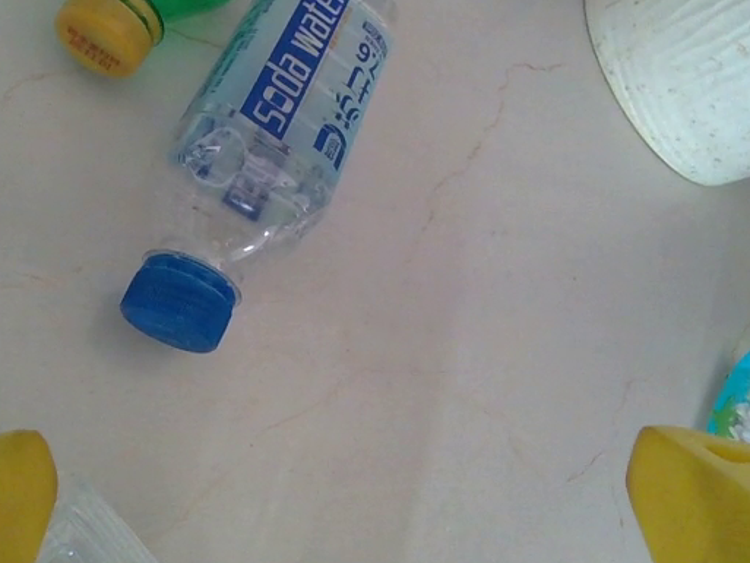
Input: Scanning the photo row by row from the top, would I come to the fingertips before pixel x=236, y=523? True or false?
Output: True
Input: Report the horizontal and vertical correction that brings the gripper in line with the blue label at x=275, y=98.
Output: Left by 20 mm and up by 34 mm
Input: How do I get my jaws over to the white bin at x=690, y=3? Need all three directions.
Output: Right by 233 mm, up by 53 mm and forward by 337 mm
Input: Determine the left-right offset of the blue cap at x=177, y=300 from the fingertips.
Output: Left by 45 mm
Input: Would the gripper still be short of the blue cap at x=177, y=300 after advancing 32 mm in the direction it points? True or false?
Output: True
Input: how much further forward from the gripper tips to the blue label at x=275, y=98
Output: 118 mm
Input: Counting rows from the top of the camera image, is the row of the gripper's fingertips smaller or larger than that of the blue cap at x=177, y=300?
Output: Larger
